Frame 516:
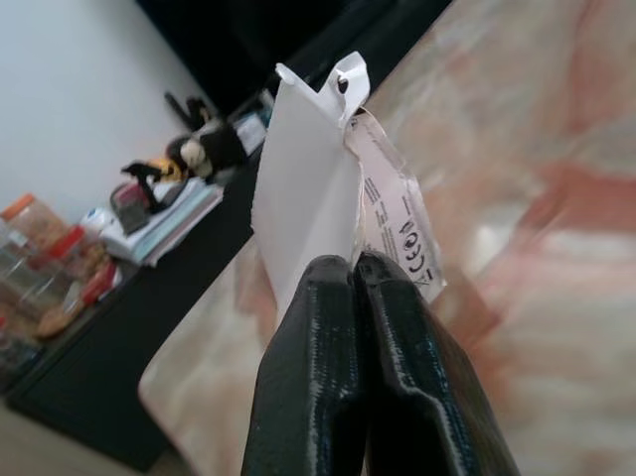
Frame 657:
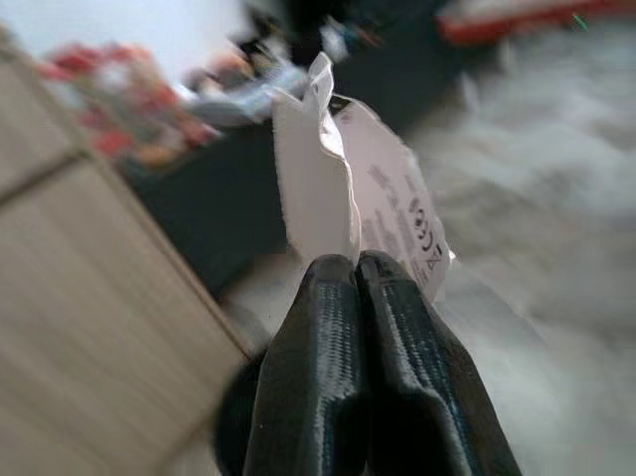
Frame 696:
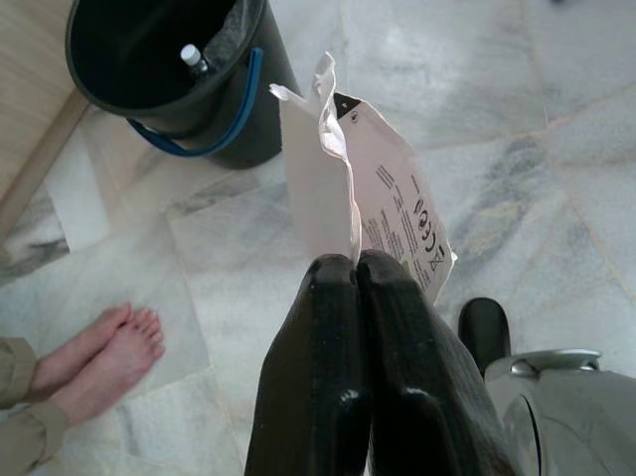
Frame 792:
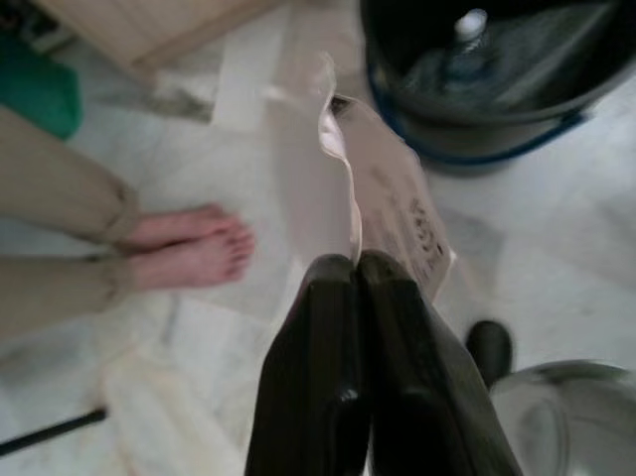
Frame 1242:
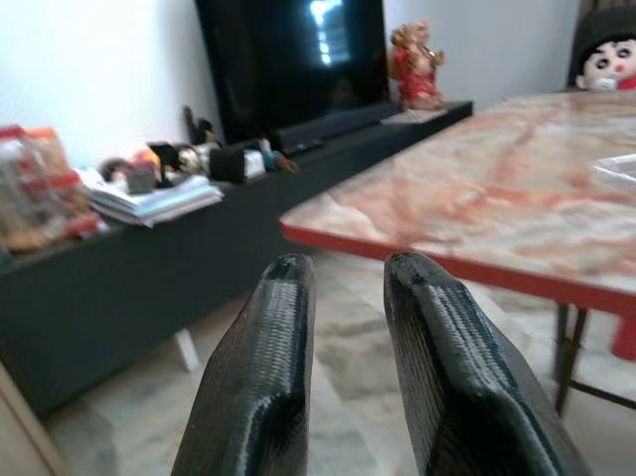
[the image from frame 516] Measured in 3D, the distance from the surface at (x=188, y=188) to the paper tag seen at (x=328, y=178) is 0.846 metres.
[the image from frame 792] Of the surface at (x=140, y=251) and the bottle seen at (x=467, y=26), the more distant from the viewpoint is the surface at (x=140, y=251).
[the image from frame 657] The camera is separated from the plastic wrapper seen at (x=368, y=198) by 0.148 metres.
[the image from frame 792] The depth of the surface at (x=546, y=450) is 0.261 metres.
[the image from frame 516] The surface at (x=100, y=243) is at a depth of 1.008 metres.
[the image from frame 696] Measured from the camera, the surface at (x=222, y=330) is 0.763 metres away.
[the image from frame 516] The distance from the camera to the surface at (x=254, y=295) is 0.213 metres.
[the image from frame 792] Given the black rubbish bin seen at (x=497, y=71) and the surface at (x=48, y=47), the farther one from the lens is the surface at (x=48, y=47).
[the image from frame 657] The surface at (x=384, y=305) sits 0.068 metres from the camera.
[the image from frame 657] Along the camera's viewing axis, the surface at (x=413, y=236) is 0.144 metres out.
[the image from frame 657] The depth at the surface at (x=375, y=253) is 0.094 metres.
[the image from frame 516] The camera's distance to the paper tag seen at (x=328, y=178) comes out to 0.122 metres.
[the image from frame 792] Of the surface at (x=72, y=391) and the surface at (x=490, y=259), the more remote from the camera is the surface at (x=72, y=391).
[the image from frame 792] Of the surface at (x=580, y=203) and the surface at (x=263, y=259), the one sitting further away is the surface at (x=263, y=259).
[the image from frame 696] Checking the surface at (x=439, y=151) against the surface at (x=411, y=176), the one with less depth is the surface at (x=411, y=176).
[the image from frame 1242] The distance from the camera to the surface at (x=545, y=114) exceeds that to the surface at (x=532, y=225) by 0.415 metres.
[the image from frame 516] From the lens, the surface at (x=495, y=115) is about 0.213 metres away.
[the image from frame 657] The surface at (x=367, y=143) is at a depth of 0.151 metres.
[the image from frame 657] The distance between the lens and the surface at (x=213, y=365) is 0.926 metres.
